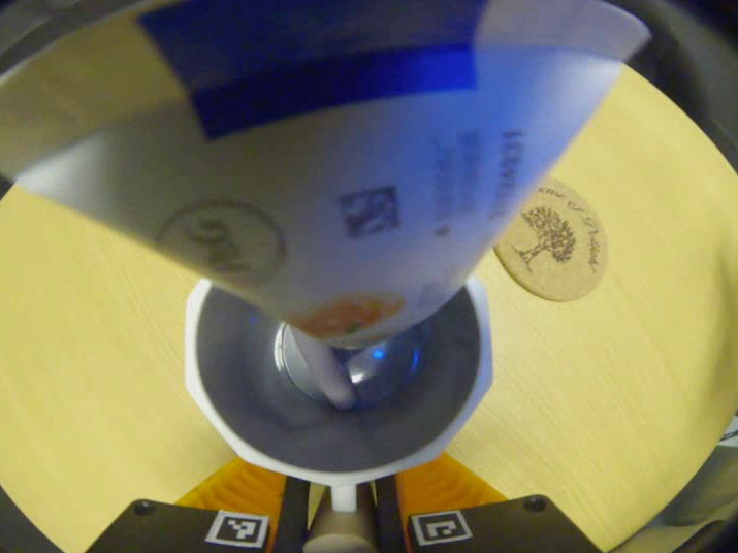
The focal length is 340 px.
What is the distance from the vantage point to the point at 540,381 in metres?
0.18

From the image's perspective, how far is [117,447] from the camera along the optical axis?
16.1 centimetres

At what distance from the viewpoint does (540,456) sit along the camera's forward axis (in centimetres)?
16.5

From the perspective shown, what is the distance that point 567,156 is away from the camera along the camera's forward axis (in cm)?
22.8

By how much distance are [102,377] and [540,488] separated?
0.34 m

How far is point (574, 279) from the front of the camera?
0.648 ft

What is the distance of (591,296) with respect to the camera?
0.638 ft

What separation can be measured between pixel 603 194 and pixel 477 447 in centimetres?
24.4

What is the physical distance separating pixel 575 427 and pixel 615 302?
4.16 inches

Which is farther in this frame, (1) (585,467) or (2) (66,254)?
(2) (66,254)

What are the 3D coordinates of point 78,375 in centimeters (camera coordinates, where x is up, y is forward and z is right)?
(-9.0, 17.6, -23.4)

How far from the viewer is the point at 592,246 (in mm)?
204

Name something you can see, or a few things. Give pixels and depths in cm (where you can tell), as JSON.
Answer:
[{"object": "toothpaste", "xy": [309, 152]}, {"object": "counter", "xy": [71, 367], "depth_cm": 17.7}, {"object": "white cup", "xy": [335, 378]}]

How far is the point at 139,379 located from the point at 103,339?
51 millimetres

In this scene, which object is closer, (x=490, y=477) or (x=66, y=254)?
(x=490, y=477)

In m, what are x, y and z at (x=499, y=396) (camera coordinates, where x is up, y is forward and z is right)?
(-0.082, 0.177, 0.081)

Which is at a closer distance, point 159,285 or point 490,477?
point 490,477

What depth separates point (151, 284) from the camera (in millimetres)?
197
